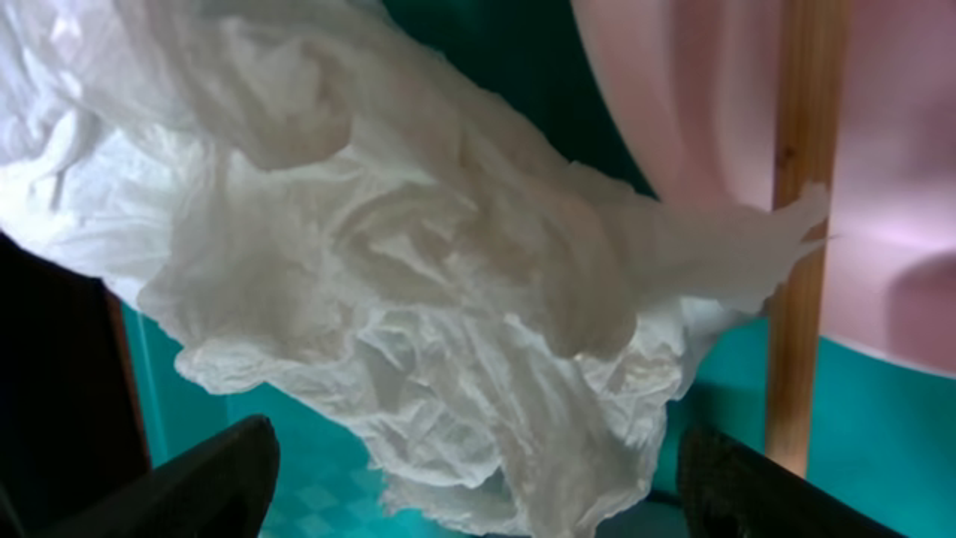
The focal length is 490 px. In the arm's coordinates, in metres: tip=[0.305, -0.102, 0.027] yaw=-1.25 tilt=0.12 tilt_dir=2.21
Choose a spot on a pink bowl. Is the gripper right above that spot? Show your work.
Pink bowl: at (681, 53)
Where the gripper would land: (478, 419)
Error right in the picture: about 0.029 m
Error up in the picture: about 0.069 m
Picture right, in the arm's axes = (cos(yaw), sin(yaw)) = (cos(-1.25), sin(-1.25)) = (0.315, -0.949)
Picture up, in the arm's axes = (-sin(yaw), cos(yaw)) = (0.949, 0.315)
Move = error right * picture right + error up * picture up = 0.029 * (0.315, -0.949) + 0.069 * (0.949, 0.315) = (0.075, -0.006) m
Target = tip + move = (0.305, -0.102) + (0.075, -0.006) = (0.380, -0.108) m
Distance to move = sqrt(0.075^2 + (-0.006)^2) = 0.075 m
Lined up (within 0.02 m)? 0.075 >= 0.02, so no
